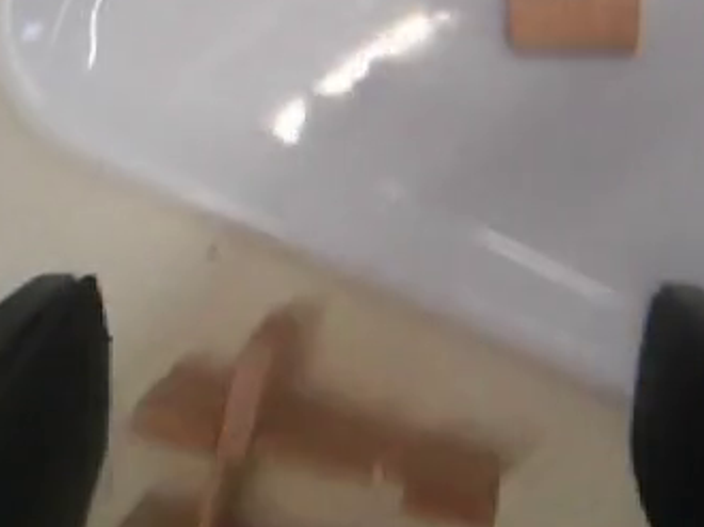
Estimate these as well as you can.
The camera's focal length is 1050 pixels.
Find a stick. Give the pixel, then the depth in m.

(227, 470), 0.221 m

Pixel (372, 513) from pixel (589, 250), distance in m?

0.076 m

